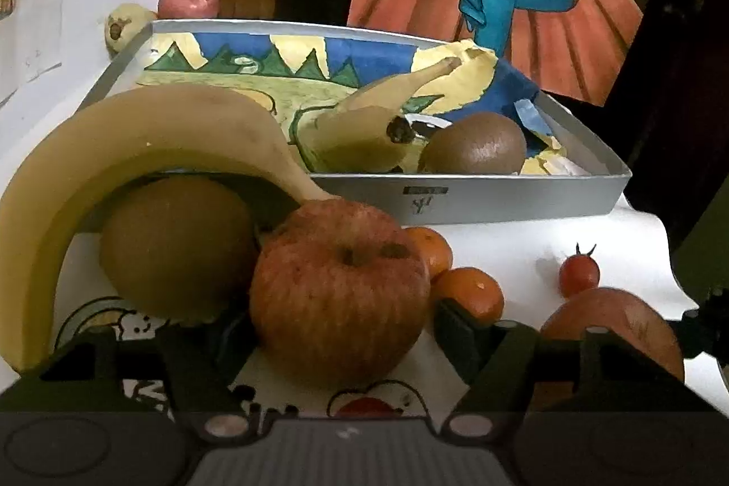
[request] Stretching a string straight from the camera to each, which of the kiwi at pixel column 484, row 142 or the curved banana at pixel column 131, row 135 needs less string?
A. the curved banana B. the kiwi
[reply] A
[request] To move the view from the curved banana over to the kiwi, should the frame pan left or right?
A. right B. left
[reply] A
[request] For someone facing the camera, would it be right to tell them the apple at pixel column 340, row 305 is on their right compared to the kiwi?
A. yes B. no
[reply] A
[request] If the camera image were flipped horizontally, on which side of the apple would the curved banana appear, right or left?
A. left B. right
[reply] B
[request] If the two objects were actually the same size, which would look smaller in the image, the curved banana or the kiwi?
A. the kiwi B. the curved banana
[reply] A
